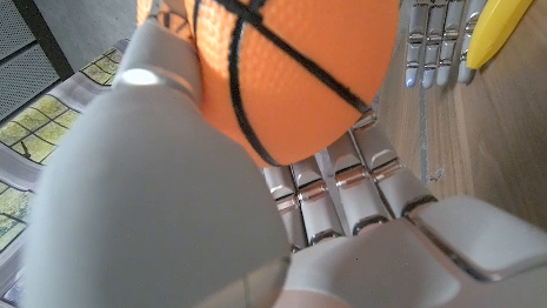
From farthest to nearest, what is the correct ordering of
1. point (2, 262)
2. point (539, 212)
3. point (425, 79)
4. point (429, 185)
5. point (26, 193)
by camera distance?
point (26, 193), point (2, 262), point (425, 79), point (429, 185), point (539, 212)

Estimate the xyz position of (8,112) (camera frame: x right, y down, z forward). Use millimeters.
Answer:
(-1149, -161, 1245)

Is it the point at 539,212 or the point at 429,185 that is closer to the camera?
the point at 539,212

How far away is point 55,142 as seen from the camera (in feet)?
2.24

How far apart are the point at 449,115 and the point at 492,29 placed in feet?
0.33

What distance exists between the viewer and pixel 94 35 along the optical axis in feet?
4.12

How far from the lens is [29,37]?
4.208 feet

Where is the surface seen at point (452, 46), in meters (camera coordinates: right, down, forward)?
(0.223, -0.122, 0.320)

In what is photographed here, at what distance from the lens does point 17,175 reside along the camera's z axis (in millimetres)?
609

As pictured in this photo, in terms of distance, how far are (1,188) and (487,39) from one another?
871mm

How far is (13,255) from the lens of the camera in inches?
19.01

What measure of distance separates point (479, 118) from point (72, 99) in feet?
3.00

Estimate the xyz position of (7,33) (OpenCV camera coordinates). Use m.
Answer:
(-1.098, -0.454, 1.209)

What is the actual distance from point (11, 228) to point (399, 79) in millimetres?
877

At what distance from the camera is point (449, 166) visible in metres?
0.29

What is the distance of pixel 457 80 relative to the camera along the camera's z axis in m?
0.34

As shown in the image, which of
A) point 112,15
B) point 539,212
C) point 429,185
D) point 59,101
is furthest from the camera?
point 112,15

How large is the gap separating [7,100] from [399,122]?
5.182 feet

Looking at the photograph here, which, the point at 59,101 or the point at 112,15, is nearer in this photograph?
the point at 59,101

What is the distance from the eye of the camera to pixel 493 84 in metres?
0.26

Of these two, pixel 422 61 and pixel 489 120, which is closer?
pixel 489 120

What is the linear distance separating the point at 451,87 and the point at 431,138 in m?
0.07

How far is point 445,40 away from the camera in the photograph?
0.32m
